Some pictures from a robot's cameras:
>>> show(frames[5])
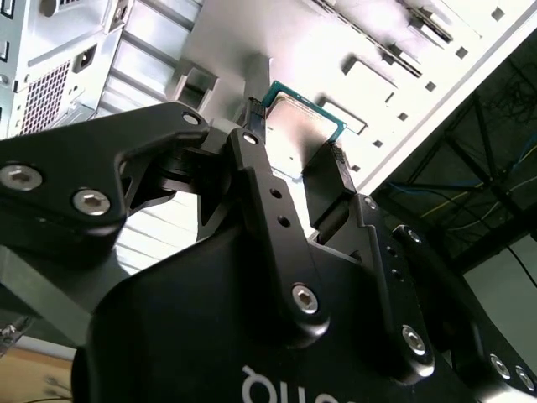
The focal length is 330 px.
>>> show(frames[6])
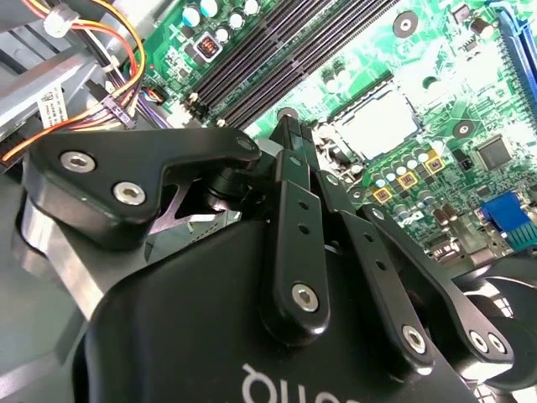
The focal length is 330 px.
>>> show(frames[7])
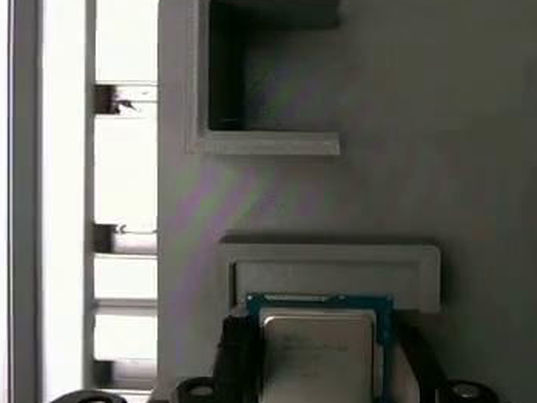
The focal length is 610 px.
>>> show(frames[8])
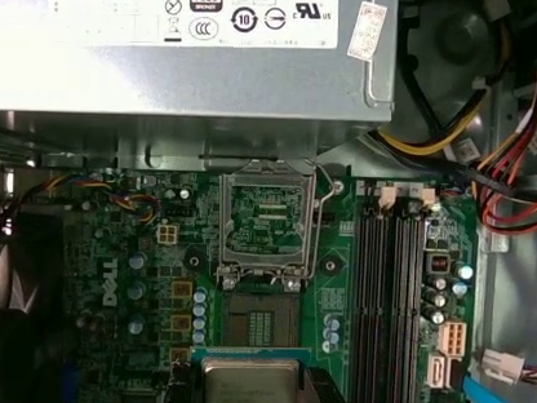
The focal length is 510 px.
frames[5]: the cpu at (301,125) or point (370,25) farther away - point (370,25)
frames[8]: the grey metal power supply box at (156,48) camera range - 14 cm
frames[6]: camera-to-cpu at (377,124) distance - 19 cm
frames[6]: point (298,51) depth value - 17 cm
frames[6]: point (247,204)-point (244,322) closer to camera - point (244,322)
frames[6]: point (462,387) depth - 8 cm
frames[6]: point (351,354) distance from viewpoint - 7 cm
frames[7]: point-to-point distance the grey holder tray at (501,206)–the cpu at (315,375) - 7 cm
